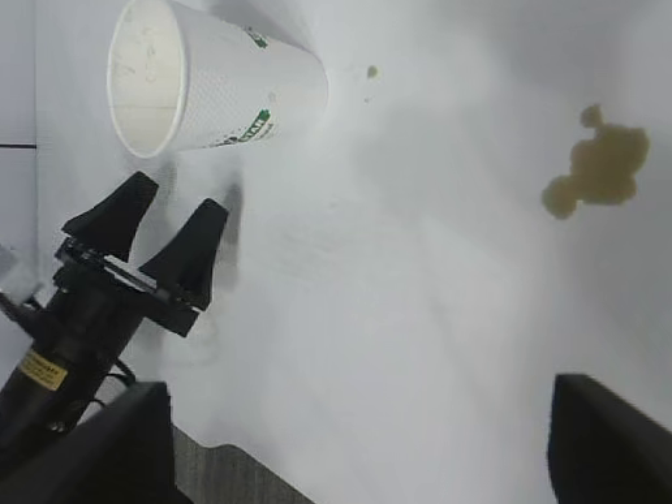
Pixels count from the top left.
### Say whether the point at (255, 369) is located less than 0.24m from the camera that shot this.
a. No
b. Yes
a

### Which one is closer to the lens, the point at (8, 175) or the point at (158, 145), in this image?
a. the point at (8, 175)
b. the point at (158, 145)
b

### What's the distance from my viewpoint to the point at (408, 274)?
a. 1.72m
b. 0.39m
c. 1.05m
d. 0.64m
b

